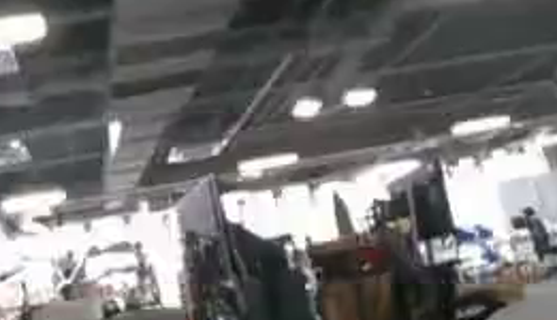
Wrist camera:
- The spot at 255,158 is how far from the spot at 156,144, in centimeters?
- roughly 47.8 cm
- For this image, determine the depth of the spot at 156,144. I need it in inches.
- roughly 133.7 in
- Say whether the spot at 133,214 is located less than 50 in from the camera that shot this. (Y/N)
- N
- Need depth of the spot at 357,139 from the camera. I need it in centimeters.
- roughly 354.6 cm
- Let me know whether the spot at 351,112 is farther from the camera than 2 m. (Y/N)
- Y
